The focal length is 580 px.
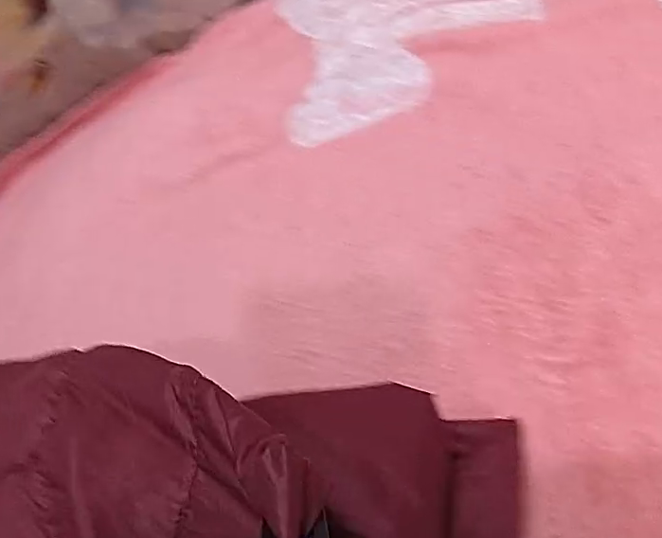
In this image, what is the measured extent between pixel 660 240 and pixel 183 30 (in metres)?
0.512

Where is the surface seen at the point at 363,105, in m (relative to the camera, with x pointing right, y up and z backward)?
(0.023, 0.113, -0.394)

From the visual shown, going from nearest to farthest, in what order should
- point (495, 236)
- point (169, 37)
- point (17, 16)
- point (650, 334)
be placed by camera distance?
point (650, 334) → point (495, 236) → point (17, 16) → point (169, 37)

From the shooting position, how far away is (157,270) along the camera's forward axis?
15.79 inches

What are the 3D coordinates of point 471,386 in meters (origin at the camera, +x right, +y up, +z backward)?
(0.059, -0.048, -0.237)

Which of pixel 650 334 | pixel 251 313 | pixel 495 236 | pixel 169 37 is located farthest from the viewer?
pixel 169 37

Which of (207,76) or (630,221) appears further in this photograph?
(207,76)

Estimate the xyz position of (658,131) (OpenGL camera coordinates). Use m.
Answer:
(0.171, 0.080, -0.271)

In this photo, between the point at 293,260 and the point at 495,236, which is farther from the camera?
the point at 293,260

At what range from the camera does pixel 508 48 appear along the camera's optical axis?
35.9cm

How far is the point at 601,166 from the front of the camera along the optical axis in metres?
0.275

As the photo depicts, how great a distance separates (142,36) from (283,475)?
1.855 ft

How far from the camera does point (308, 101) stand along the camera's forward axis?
0.432 meters

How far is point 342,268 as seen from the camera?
31.6 centimetres

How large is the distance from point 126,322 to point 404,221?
20.4 cm

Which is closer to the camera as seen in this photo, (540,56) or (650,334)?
(650,334)

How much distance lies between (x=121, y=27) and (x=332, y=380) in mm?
453

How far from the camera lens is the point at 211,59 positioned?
54.6cm

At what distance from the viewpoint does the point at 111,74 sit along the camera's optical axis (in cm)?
57.9

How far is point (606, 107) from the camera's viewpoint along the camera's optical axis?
297 mm

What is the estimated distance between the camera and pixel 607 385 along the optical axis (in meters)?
0.208

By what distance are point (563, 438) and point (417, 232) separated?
13.8cm

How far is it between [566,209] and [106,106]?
0.499 m
